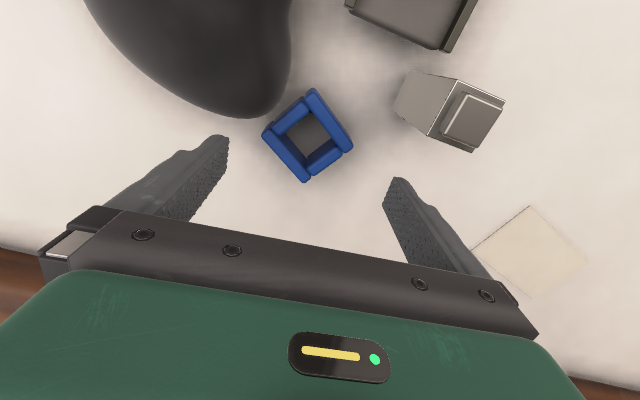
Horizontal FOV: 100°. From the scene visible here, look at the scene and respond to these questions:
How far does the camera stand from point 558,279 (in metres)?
0.31

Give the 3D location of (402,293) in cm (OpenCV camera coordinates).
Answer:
(2.1, 2.4, 6.9)

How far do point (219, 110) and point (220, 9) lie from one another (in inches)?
2.06

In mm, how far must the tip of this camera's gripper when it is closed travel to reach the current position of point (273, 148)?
37

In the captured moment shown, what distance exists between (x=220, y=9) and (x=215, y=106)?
5.0cm

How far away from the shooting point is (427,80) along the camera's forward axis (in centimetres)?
16.4

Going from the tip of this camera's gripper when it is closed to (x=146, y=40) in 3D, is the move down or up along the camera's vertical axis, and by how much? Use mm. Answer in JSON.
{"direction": "up", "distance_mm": 69}

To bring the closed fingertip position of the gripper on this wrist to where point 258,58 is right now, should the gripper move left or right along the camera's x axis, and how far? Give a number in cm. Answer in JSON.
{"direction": "left", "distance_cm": 2.9}

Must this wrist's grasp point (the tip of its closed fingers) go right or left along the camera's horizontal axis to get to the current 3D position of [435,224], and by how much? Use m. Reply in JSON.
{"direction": "right", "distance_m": 0.063}

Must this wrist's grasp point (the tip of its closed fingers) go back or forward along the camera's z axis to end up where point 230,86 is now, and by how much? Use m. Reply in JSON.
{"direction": "back", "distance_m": 0.028}

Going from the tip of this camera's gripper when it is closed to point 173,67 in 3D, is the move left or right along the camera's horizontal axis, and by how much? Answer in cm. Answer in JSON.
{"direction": "left", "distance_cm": 7.7}

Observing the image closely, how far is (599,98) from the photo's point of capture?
0.22m

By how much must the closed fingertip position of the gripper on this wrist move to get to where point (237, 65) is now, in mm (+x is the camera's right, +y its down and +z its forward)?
(-40, -58, -32)

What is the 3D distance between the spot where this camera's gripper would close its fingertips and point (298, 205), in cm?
7.6

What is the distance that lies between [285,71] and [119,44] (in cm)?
9.5

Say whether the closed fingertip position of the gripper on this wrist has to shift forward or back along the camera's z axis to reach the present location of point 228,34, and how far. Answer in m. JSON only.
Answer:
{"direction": "back", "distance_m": 0.037}

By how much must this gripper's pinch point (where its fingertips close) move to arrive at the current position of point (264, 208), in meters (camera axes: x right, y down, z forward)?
(-0.046, 0.026, 0.072)

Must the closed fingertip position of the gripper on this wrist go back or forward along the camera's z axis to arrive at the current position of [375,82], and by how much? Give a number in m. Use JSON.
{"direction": "forward", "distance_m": 0.022}

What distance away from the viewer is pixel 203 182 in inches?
5.35

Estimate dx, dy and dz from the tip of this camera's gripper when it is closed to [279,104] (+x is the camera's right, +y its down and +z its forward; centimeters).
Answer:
(-2.5, -5.7, 2.8)
